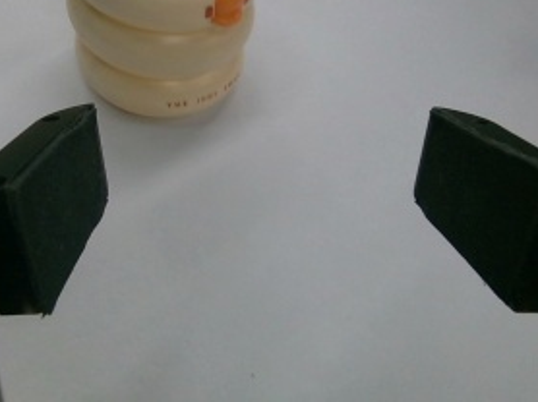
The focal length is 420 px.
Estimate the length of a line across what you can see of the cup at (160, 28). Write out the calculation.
Actual span: about 8.9 cm
Edges: (74, 28), (250, 28)
Span in pixels = 250 - 74 = 176 px
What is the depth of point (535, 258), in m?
0.074
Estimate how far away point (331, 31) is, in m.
0.330
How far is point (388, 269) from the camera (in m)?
0.228
